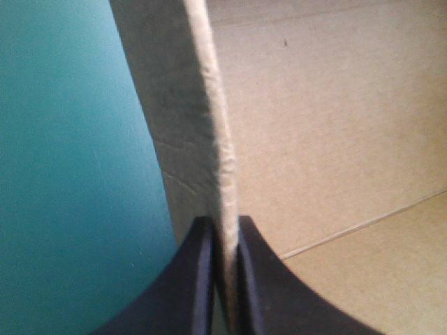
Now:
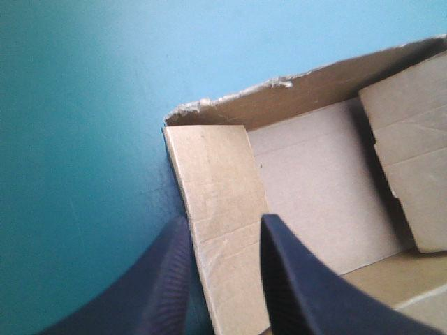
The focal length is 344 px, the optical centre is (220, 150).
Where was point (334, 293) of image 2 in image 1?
on the gripper
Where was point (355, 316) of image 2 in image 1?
on the gripper
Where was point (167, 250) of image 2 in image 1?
on the gripper
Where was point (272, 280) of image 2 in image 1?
on the gripper
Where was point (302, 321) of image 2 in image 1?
on the gripper
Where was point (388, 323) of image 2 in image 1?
on the gripper
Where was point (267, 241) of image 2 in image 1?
on the gripper
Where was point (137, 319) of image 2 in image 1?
on the gripper
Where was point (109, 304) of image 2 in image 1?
on the gripper
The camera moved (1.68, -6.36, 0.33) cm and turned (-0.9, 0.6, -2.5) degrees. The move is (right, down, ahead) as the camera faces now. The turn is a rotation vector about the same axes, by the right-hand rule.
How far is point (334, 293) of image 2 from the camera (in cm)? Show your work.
Same point in image 1: it moves with the camera, so can't triangulate
Depth by eye ~ 7.1 cm
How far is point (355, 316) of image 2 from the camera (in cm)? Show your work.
Same point in image 1: it moves with the camera, so can't triangulate
Depth by eye ~ 6.2 cm
